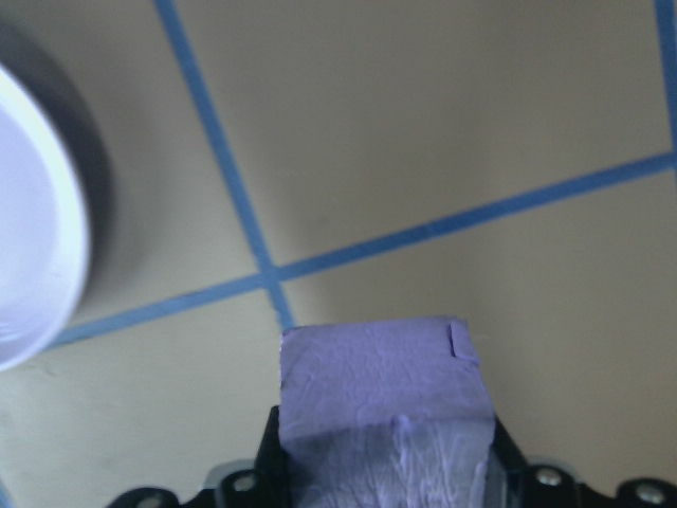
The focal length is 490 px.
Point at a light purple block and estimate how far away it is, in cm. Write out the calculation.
Position in the image: (386, 412)
Edge pixels: (280, 412), (493, 412)
Size in pixels = 493 - 280 = 213 px
Physical size ≈ 5.8 cm
Distance from the camera = focal length × physical size / size in pixels = 490 × 5.8 / 213 = 13.3 cm
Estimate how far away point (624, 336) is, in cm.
29.7
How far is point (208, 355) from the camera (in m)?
0.307
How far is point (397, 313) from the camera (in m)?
0.296
